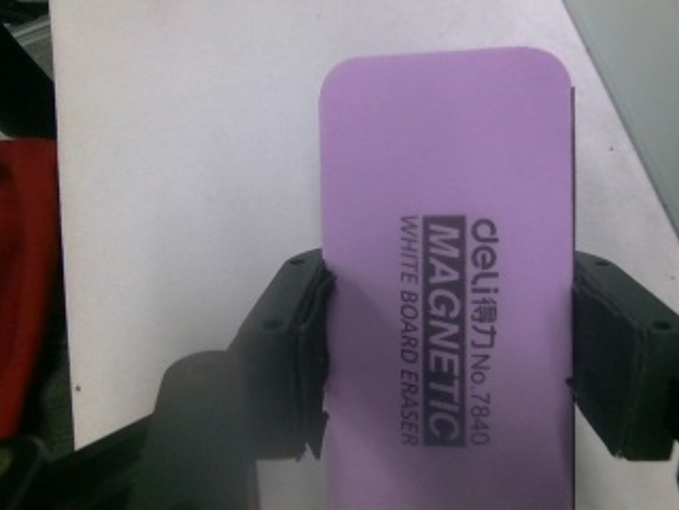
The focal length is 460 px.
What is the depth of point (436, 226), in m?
0.080
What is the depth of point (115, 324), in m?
0.147
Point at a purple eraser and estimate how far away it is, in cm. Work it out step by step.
Pixel: (448, 196)
Edge pixels: (338, 279), (569, 279)
Size in the image = 569 − 338 = 231 px
Actual size ≈ 4.0 cm
Distance from the camera = focal length × actual size ÷ size in the image = 460 × 4.0 ÷ 231 = 8.0 cm
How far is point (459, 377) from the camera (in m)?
0.081
